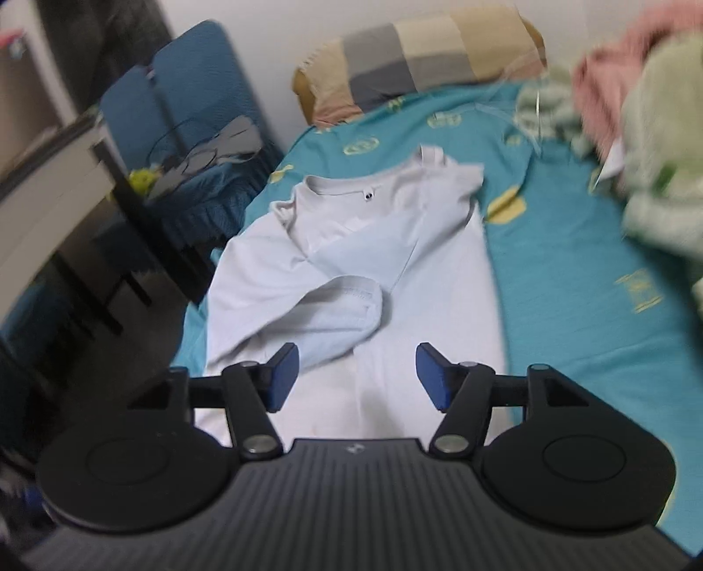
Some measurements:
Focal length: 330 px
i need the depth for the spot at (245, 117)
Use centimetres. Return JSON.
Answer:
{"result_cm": 109.5}
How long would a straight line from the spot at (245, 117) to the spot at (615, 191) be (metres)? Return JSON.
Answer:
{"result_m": 1.190}
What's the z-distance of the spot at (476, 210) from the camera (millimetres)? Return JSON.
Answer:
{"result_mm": 337}
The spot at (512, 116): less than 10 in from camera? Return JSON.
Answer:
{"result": false}
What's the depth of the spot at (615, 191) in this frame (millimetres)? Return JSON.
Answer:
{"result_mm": 324}
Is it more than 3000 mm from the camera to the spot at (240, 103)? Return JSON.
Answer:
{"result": false}
